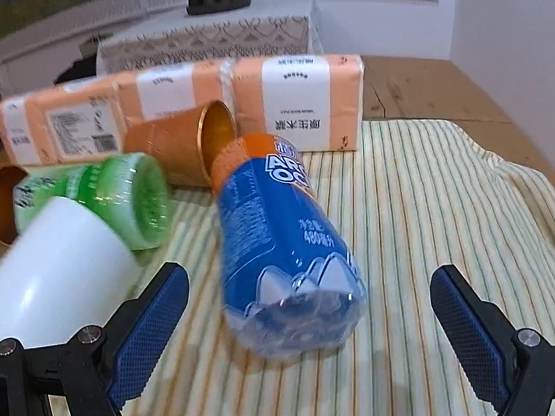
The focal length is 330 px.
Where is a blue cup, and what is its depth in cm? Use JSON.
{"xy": [275, 233], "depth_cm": 14.3}
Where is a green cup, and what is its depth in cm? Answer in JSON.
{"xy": [114, 195], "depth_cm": 17.5}
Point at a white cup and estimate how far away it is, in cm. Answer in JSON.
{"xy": [55, 275], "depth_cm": 12.1}
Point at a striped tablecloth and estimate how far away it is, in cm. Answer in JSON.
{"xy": [414, 222], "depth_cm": 23.3}
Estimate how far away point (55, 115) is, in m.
0.28
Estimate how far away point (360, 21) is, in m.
1.51
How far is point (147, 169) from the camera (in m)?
0.21
